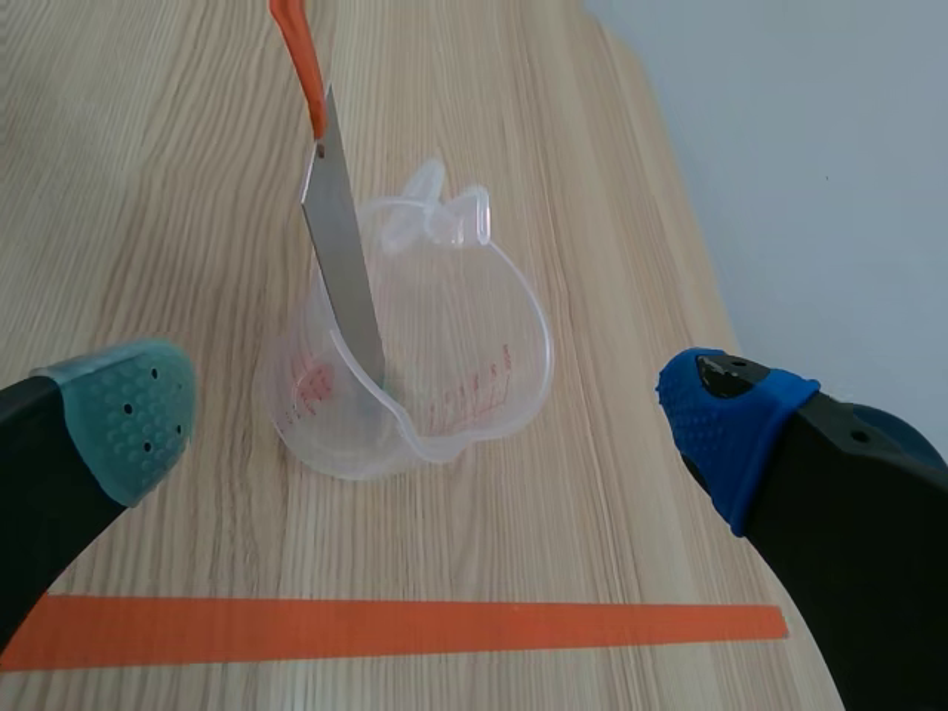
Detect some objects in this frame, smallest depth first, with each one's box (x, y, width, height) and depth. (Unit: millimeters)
- knife with orange handle: [270, 0, 115, 385]; 148 mm
- orange tape strip: [0, 595, 787, 76]; 169 mm
- clear plastic measuring cup: [258, 161, 296, 319]; 252 mm

